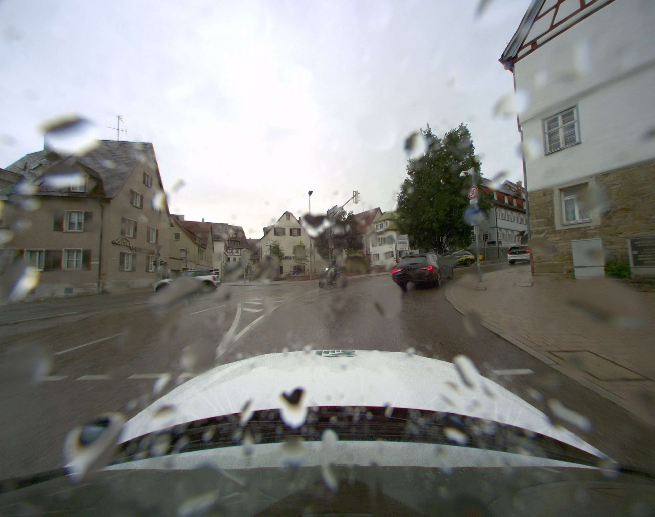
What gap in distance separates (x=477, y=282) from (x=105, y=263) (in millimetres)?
27057

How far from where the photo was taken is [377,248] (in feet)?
171

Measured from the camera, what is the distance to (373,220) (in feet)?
208

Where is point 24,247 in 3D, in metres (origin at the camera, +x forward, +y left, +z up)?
(19.56, 24.58, 0.78)

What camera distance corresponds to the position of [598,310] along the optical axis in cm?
527

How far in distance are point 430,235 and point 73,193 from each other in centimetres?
3590

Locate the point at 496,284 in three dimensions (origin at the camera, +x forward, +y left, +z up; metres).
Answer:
(9.54, -6.40, -1.04)

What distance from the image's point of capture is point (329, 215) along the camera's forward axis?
888 inches

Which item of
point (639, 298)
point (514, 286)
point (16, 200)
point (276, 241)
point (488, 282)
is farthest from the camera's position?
point (276, 241)

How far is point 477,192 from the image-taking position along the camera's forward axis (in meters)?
10.9

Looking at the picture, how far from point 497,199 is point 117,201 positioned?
44.9 metres

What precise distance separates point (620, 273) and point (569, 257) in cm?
155

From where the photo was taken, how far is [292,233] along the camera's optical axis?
40.4 metres

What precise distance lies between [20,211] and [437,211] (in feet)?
127

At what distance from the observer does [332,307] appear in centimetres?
740

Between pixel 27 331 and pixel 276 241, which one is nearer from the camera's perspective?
pixel 27 331

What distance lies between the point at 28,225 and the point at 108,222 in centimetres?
550

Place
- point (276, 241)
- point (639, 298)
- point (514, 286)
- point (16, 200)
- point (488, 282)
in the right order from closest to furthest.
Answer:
point (639, 298) < point (514, 286) < point (488, 282) < point (16, 200) < point (276, 241)

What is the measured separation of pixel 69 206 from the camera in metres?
20.3

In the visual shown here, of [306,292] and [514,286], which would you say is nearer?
[514,286]

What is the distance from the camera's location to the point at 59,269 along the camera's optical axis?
1990 cm

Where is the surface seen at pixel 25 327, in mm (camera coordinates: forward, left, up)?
(6384, 7973, -1819)

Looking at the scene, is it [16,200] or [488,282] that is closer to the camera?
[488,282]
